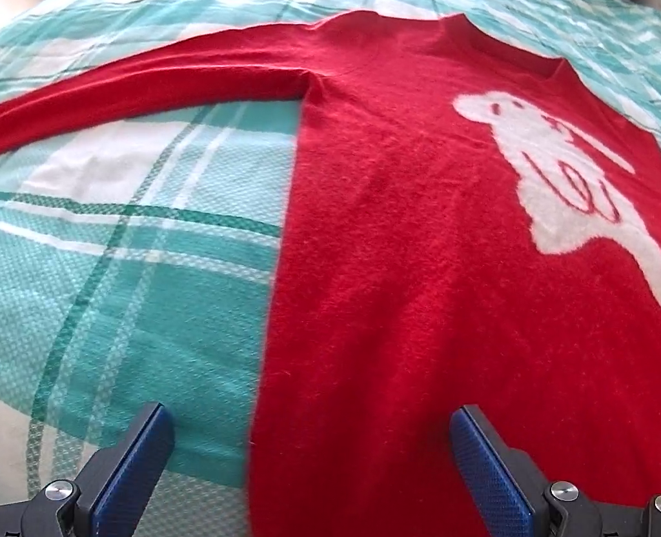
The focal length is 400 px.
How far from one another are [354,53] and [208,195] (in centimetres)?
19.2

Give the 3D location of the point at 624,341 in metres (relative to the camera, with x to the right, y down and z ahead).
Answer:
(0.131, 0.029, 0.139)

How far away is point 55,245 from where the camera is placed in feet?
0.450

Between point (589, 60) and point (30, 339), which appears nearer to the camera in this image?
point (30, 339)

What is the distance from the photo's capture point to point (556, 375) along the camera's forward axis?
0.413 feet

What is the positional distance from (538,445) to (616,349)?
0.063 metres

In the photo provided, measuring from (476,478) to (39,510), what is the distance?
105 millimetres

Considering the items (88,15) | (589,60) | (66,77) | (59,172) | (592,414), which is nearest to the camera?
(592,414)

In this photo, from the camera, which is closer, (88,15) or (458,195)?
(458,195)

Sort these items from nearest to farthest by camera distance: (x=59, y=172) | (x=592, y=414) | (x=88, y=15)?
(x=592, y=414)
(x=59, y=172)
(x=88, y=15)

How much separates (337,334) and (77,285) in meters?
0.098

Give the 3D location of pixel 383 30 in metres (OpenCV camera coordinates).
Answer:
(0.050, -0.217, 0.315)

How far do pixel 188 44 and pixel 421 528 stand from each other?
0.336 m

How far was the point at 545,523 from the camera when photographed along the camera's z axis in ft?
0.200

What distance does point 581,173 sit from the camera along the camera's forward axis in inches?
8.56

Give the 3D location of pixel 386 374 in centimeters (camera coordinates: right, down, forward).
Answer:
(1.7, 3.2, 11.8)

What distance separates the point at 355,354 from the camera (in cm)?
12.1

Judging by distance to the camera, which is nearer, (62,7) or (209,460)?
(209,460)

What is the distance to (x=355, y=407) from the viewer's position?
4.40 inches

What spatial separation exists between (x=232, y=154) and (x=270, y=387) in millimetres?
119

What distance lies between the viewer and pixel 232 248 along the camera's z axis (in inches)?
5.71

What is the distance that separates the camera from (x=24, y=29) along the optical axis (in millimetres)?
331

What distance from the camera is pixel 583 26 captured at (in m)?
0.695
